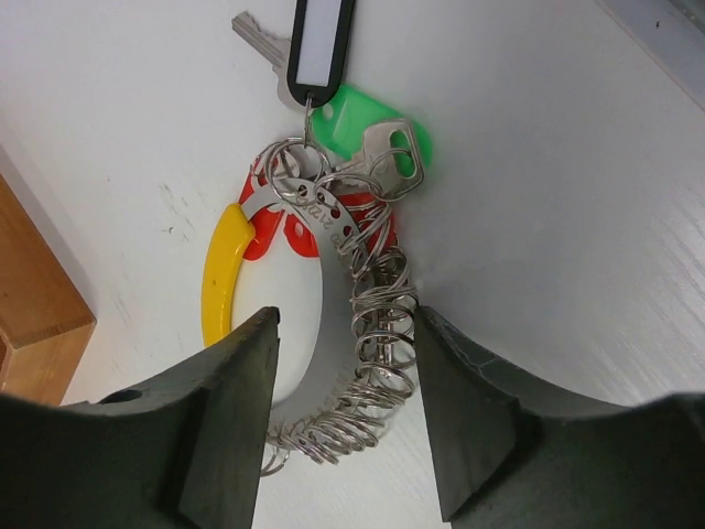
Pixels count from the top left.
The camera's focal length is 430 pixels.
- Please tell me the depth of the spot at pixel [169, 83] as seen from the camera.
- 19.2 centimetres
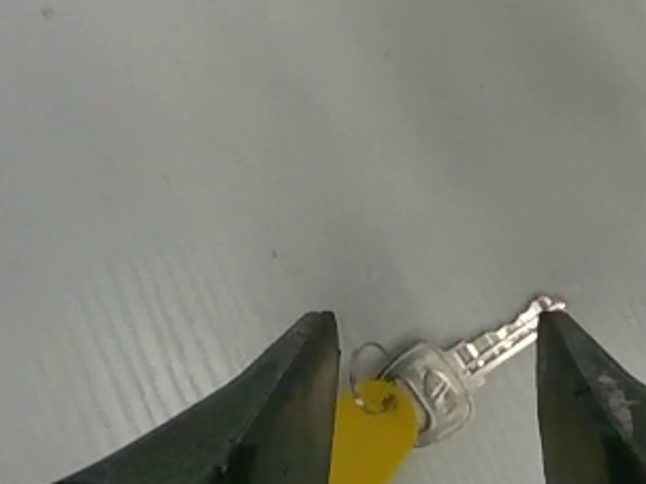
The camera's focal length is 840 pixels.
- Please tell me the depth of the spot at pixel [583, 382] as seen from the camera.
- 10.4 centimetres
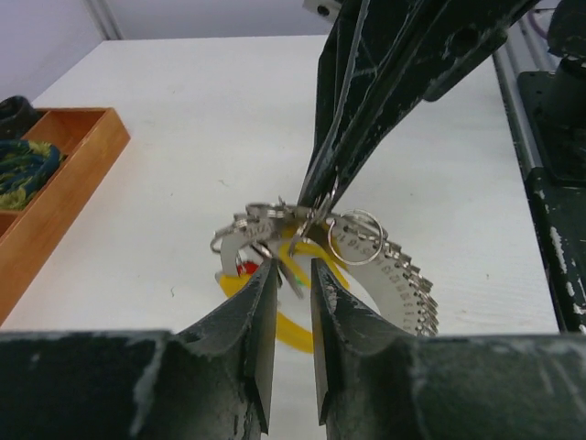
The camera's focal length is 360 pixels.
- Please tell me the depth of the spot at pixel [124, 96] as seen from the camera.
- 54.3 centimetres
